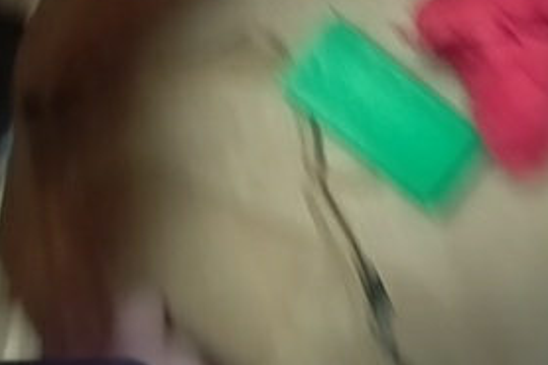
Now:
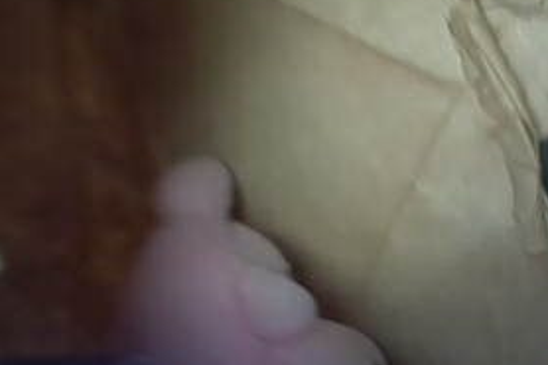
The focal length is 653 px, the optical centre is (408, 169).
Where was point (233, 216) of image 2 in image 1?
[167, 327]
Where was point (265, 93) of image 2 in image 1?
[185, 247]
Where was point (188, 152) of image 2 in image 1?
[132, 290]
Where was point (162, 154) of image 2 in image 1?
[113, 292]
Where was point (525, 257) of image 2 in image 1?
[365, 355]
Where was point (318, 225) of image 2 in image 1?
[224, 339]
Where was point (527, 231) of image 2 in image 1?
[364, 337]
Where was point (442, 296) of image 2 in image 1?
out of view
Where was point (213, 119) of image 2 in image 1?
[150, 266]
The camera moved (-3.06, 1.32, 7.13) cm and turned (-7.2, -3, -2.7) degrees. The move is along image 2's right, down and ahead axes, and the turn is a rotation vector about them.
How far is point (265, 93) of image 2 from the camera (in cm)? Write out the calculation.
In image 1: (185, 247)
Lens distortion: small
Without the rotation = (185, 247) rotated by (7.2, 3, 2.7) degrees = (222, 154)
Disparity in y = 154 − 93 = 61 px
Pixels from centre = 154 − 169 = -15 px
Depth = (focal length × move down − pixels from centre × move ahead) ÷ disparity = (653 × 1.32 − (-15) × 7.13) ÷ 61 = (861.96 − (-106.95)) ÷ 61 = 968.91 ÷ 61 = 15.9 cm
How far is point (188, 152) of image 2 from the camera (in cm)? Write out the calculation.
In image 1: (132, 290)
Lens distortion: small
Without the rotation = (132, 290) rotated by (7.2, 3, 2.7) degrees = (172, 193)
Disparity in y = 193 − 152 = 41 px
Pixels from centre = 193 − 169 = 24 px
Depth = (focal length × move down − pixels from centre × move ahead) ÷ disparity = (653 × 1.32 − 24 × 7.13) ÷ 41 = (861.96 − 171.12) ÷ 41 = 690.84 ÷ 41 = 16.8 cm
